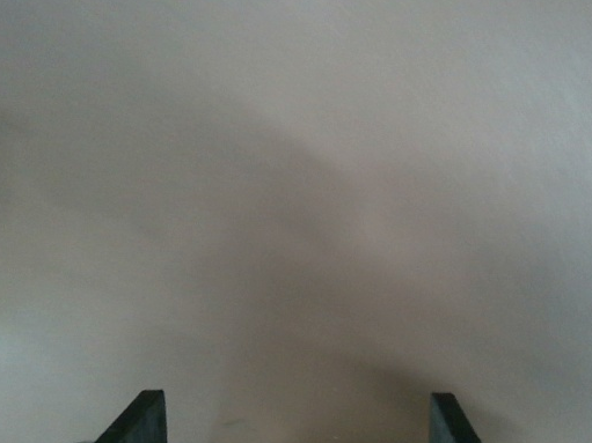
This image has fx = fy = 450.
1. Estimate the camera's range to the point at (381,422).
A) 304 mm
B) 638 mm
A
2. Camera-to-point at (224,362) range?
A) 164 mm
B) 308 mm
B
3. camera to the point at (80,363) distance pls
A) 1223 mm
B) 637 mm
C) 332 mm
C
